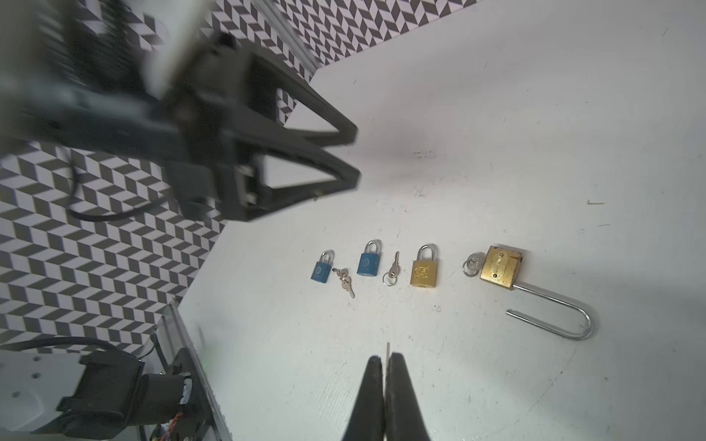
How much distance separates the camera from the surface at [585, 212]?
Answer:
I'd estimate 19.8 centimeters.
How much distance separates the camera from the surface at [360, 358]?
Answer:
I'd estimate 25.5 centimeters.
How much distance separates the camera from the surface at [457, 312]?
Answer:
I'd estimate 22.1 centimeters.
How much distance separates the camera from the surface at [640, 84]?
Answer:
I'd estimate 21.4 centimeters.
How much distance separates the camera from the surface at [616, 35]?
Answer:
I'd estimate 24.6 centimeters.
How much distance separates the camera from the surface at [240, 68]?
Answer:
I'd estimate 14.3 centimeters.
